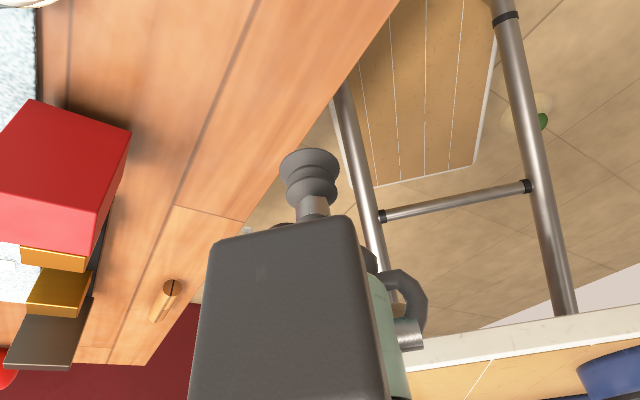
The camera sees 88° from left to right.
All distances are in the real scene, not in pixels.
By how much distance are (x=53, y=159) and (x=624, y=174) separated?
2.283m

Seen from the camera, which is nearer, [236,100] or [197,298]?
[236,100]

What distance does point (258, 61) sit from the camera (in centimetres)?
29.5

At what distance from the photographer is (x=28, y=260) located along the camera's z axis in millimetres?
361

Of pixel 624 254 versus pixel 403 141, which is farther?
pixel 624 254

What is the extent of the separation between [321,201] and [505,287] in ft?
10.158

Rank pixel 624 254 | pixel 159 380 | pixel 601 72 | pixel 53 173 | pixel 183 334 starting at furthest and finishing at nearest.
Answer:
pixel 624 254, pixel 183 334, pixel 159 380, pixel 601 72, pixel 53 173

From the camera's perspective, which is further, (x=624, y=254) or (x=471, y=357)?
(x=624, y=254)

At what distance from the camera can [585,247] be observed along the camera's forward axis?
2287 millimetres

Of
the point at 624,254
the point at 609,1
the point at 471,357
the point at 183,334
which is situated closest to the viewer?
the point at 471,357

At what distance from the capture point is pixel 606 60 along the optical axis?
1.175 meters

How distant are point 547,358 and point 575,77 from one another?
130.1 centimetres

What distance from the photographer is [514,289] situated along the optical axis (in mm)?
2765

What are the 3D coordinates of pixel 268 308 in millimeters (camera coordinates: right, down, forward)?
(-9, 19, 58)

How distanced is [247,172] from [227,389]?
1.184 feet

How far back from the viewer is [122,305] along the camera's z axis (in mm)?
646

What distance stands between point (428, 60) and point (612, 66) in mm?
784

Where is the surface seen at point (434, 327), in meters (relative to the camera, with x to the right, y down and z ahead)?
(1.168, 1.301, 3.362)

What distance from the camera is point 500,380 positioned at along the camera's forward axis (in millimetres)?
396

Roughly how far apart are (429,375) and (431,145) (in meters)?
1.012

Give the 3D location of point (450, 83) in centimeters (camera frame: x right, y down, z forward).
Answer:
(40.7, -36.3, 102.8)

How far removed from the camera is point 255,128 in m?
0.350

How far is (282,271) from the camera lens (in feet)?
0.203
